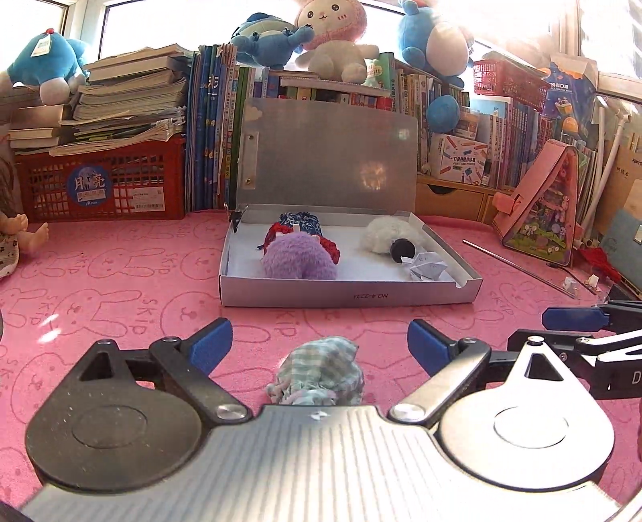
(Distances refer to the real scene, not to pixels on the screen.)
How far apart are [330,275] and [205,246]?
0.187 m

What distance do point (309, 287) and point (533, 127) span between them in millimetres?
732

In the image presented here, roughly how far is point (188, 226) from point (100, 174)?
0.199 meters

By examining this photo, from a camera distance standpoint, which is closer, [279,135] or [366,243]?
[366,243]

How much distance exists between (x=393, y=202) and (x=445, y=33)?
40.6cm

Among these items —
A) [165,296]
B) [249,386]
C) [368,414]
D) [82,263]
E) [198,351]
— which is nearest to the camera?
[368,414]

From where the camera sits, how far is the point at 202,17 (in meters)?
0.510

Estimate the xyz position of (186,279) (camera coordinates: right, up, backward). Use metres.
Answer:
(-0.153, -0.031, -0.316)

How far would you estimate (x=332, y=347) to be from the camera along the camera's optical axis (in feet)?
0.588

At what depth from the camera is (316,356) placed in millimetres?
174

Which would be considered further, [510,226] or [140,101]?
[510,226]

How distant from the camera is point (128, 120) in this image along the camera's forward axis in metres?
0.354

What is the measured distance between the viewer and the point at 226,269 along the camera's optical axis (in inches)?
12.30

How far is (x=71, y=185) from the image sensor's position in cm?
39.7

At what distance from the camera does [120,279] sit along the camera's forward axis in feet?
0.961

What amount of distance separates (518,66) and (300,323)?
765mm

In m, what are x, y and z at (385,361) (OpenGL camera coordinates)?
(0.055, -0.094, -0.242)

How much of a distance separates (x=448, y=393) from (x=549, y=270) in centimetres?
57.1

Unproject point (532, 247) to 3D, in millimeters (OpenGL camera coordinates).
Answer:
(433, 9, -506)

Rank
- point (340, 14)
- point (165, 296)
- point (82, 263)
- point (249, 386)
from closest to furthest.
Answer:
1. point (249, 386)
2. point (165, 296)
3. point (82, 263)
4. point (340, 14)

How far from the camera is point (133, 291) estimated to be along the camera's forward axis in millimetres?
280

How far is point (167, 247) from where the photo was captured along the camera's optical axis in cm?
37.4
